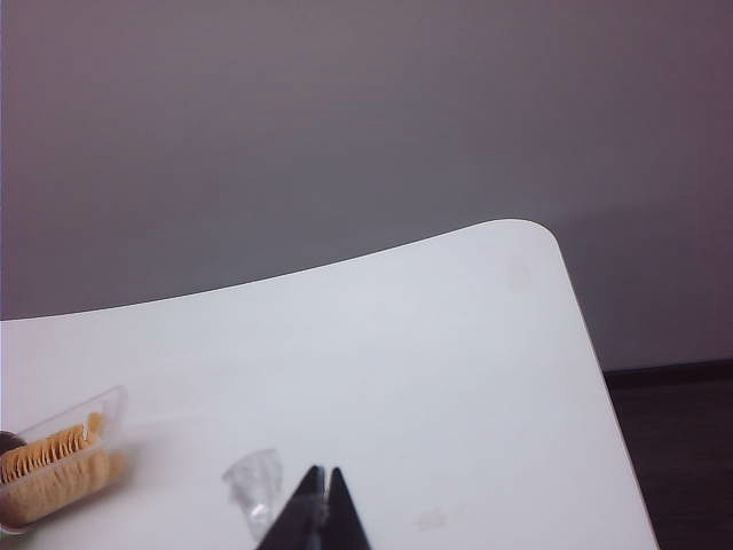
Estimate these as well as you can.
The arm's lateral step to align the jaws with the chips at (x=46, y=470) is 0.205 metres to the left.
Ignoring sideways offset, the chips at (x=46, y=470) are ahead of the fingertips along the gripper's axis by 0.153 metres.
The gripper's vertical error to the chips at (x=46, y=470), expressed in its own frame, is 0.202 metres down.
